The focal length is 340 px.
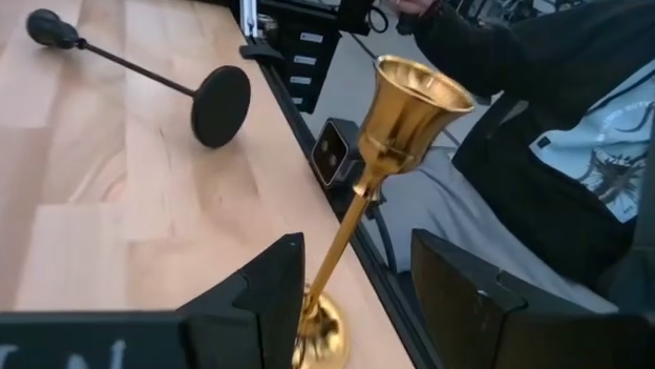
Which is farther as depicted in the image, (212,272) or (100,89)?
(100,89)

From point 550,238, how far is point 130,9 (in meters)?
0.682

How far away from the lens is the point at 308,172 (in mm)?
313

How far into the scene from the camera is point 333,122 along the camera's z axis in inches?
11.18

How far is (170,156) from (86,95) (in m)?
0.102

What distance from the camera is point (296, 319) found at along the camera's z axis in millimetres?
90

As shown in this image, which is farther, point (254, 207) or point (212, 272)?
point (254, 207)

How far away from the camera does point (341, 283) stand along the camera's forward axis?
238 mm

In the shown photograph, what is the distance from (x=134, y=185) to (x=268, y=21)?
46.3cm

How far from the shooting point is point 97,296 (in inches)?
7.04

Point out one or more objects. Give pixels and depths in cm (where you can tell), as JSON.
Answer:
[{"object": "gold candle stick holder", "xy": [359, 205], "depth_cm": 13.1}, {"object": "person", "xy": [558, 131]}]

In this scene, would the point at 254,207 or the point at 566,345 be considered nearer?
the point at 566,345

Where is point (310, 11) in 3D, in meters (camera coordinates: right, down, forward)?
(-0.032, -0.324, 0.635)

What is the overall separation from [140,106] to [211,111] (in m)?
0.086

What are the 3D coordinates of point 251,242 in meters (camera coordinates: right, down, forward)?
(-0.053, 0.040, 0.237)

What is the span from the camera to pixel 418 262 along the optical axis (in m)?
0.097

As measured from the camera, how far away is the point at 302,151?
13.15 inches

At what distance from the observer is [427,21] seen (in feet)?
2.089
